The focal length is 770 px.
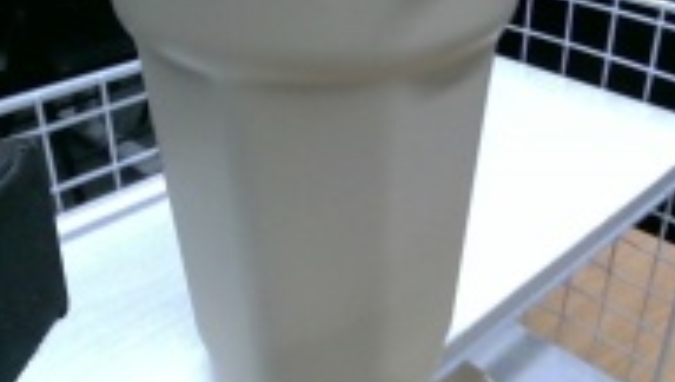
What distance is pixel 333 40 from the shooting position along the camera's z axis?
0.137 m

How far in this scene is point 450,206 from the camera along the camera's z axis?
0.179 m

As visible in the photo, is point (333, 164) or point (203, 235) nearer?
point (333, 164)

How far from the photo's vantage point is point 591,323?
53.8 centimetres

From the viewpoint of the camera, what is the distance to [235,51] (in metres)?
0.142

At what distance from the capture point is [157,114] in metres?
0.176

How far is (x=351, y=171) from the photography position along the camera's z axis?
15.7 centimetres

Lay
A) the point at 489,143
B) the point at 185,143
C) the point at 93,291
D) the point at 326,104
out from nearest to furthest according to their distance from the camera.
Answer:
the point at 326,104
the point at 185,143
the point at 93,291
the point at 489,143

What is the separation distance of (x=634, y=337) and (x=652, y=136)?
0.221 m

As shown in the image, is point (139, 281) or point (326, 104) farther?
point (139, 281)

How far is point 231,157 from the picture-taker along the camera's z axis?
0.528 feet

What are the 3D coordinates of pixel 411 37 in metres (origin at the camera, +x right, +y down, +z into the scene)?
(0.014, -0.028, 0.139)

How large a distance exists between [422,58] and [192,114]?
1.99 inches

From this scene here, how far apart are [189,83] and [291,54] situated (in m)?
0.028

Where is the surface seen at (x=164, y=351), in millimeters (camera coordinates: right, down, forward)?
(-52, 49, 237)

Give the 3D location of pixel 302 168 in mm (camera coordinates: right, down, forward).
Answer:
(-7, -5, 157)

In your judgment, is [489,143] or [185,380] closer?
[185,380]

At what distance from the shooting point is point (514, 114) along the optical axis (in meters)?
0.374

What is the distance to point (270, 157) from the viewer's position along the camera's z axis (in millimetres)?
157

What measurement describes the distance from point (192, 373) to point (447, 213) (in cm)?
9.7

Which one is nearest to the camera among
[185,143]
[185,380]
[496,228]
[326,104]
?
[326,104]

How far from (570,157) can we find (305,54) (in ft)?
0.743
